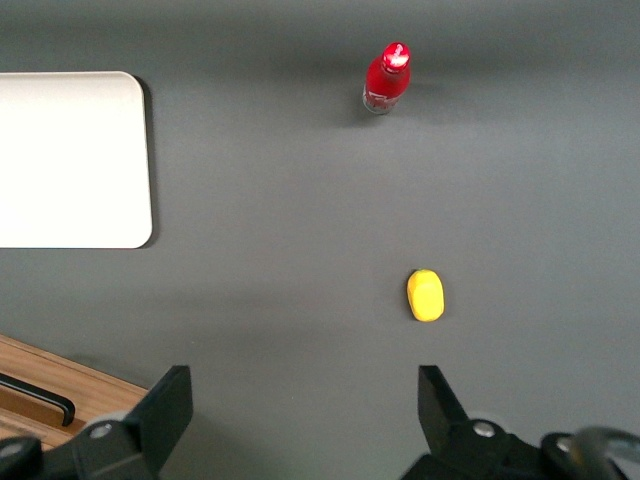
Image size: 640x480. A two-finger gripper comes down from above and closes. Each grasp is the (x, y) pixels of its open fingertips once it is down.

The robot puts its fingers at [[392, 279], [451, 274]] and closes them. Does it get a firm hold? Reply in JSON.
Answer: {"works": true}

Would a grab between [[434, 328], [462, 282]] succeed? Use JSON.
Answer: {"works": false, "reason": "slips"}

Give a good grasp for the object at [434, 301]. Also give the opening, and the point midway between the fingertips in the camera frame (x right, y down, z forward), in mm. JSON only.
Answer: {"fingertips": [[400, 296], [445, 289]], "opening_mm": 70, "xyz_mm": [151, 81, 592]}

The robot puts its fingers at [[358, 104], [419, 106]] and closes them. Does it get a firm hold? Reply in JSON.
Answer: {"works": false, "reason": "misses"}

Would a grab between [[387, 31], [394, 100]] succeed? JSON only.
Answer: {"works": true}

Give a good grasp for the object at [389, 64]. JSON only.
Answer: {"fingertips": [[361, 74], [423, 75]]}

